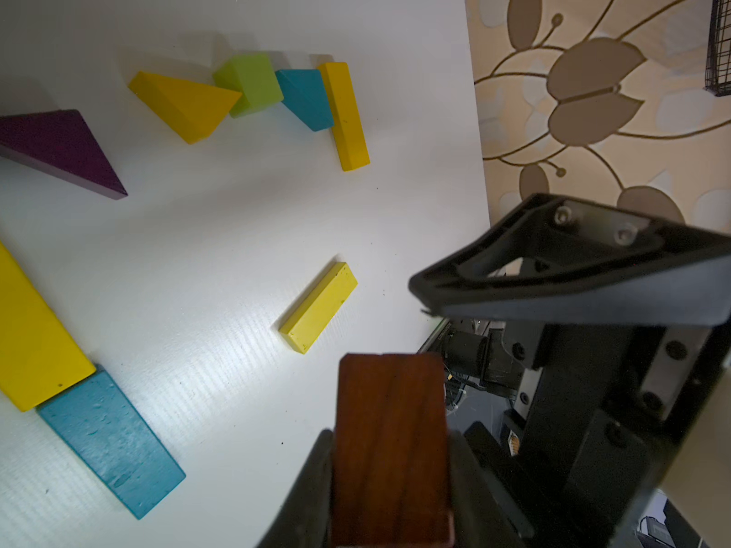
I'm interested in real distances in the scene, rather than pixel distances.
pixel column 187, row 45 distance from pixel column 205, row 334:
18.4 cm
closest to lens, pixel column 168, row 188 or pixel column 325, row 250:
Pixel column 168, row 188
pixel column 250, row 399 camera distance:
26.2 cm
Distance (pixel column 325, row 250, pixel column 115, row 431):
19.1 cm
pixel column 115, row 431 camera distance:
18.9 cm
